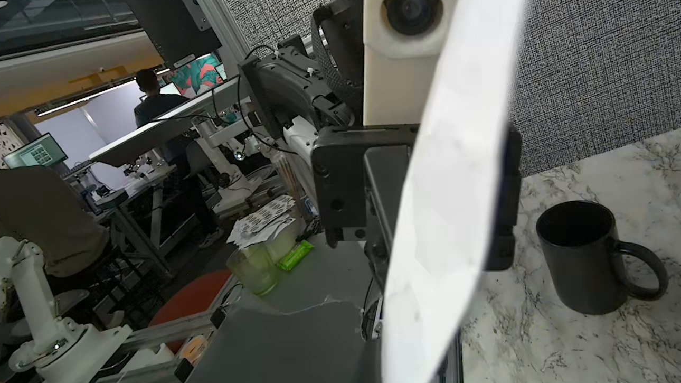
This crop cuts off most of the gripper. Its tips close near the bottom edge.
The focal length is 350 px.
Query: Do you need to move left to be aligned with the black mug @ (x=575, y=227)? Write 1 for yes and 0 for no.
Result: 0
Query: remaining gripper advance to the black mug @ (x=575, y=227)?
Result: Roughly 318 millimeters.
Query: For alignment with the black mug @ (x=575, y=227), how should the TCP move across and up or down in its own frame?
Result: 247 millimeters right and 193 millimeters down.
